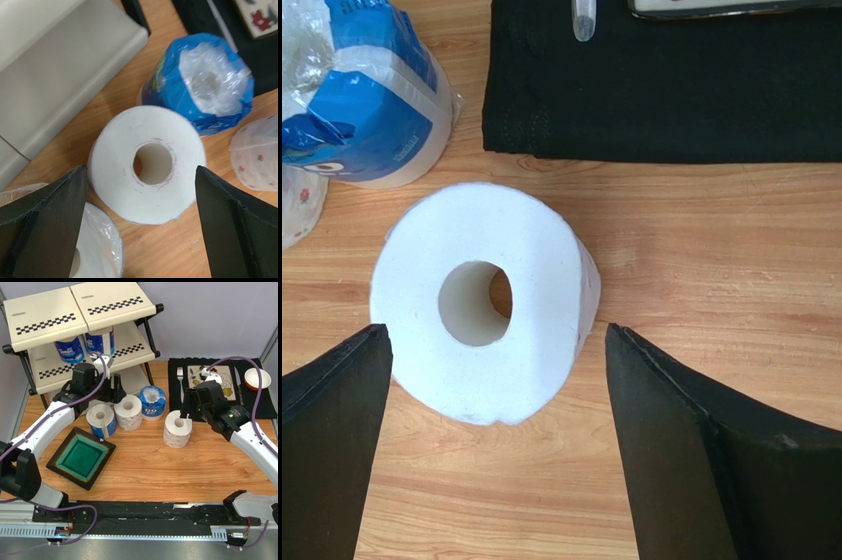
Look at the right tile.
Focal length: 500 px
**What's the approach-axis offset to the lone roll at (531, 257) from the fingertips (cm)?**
7 centimeters

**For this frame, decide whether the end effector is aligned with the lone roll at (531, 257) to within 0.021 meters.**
no

